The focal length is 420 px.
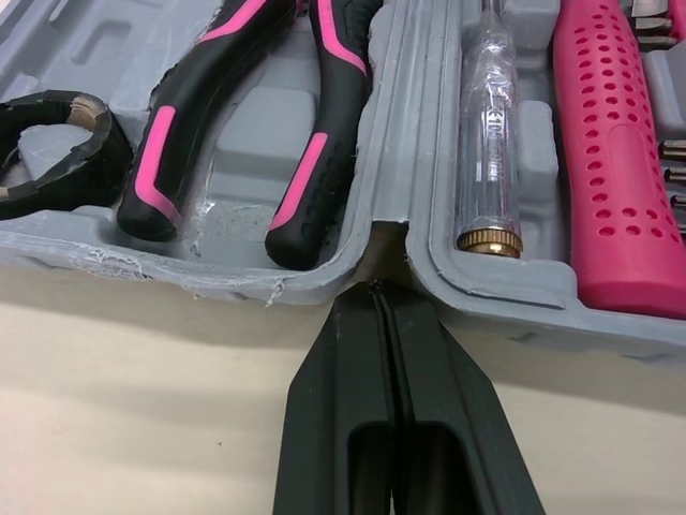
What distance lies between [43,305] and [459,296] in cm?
10.9

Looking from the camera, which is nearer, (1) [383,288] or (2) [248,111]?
(1) [383,288]

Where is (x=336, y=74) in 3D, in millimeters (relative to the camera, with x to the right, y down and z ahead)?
(-2, -50, 114)

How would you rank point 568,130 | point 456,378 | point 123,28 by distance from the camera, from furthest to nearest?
point 123,28, point 568,130, point 456,378

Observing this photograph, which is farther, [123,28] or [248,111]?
[123,28]

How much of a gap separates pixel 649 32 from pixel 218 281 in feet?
0.467

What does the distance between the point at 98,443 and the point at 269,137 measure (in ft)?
0.290

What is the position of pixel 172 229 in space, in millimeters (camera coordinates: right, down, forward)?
(-43, -7, 105)

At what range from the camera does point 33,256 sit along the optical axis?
0.096 m

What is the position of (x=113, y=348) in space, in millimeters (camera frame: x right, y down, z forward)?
(-59, 23, 108)

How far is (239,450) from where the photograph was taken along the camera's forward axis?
9.5cm

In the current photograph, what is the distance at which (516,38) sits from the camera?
131 millimetres

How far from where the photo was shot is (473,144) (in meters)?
0.105

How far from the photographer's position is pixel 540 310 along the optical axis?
80 mm

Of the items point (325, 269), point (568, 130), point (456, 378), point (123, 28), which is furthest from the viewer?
point (123, 28)

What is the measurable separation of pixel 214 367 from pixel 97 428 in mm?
30

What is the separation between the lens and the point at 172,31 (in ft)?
0.454

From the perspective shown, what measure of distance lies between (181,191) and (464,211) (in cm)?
7.2

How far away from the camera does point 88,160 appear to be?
0.106 meters

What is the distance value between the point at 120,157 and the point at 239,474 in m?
0.087

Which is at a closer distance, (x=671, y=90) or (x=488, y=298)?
(x=488, y=298)

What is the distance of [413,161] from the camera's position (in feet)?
0.323

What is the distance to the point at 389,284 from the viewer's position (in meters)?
0.091
